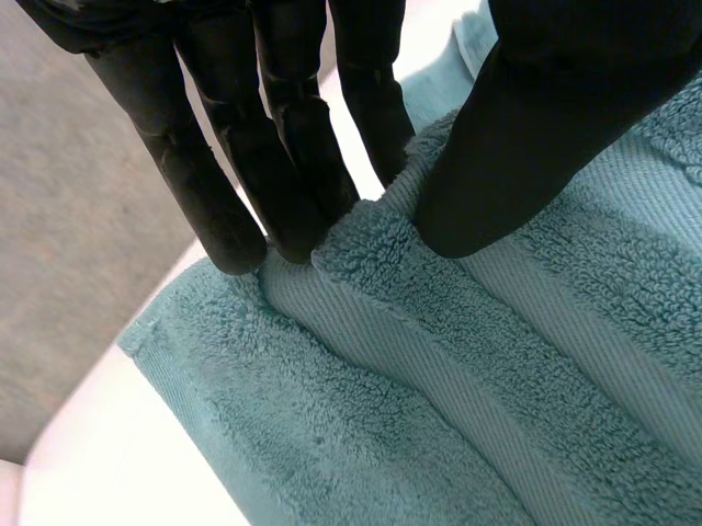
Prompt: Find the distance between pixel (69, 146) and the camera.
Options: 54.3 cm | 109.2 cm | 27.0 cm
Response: 54.3 cm

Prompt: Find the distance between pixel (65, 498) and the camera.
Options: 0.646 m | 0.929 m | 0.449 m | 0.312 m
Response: 0.449 m

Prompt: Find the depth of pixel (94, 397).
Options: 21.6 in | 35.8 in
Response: 21.6 in

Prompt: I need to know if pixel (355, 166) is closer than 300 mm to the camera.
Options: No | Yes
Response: No

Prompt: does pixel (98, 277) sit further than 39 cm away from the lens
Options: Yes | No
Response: Yes

